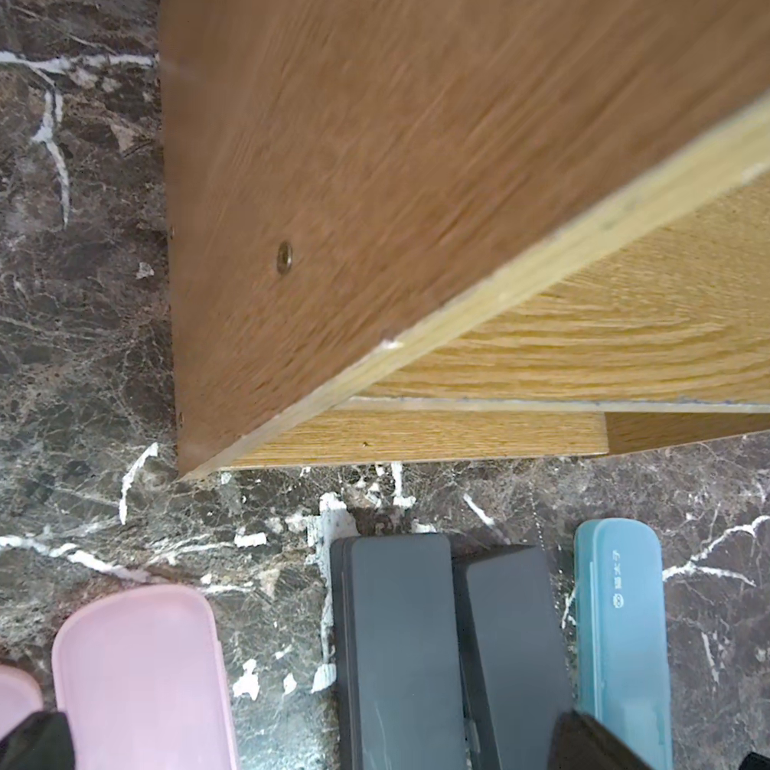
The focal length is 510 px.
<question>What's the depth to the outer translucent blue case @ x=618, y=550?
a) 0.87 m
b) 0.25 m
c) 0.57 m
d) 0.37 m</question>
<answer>d</answer>
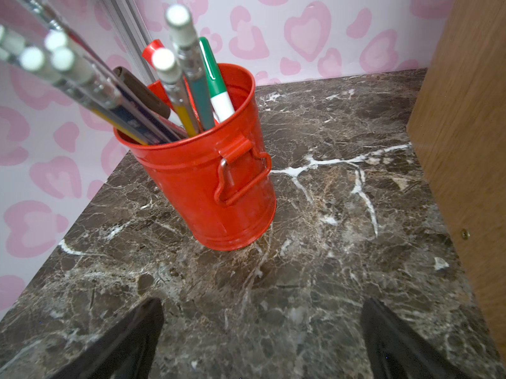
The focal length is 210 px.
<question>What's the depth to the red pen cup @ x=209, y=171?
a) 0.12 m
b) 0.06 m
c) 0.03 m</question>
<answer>a</answer>
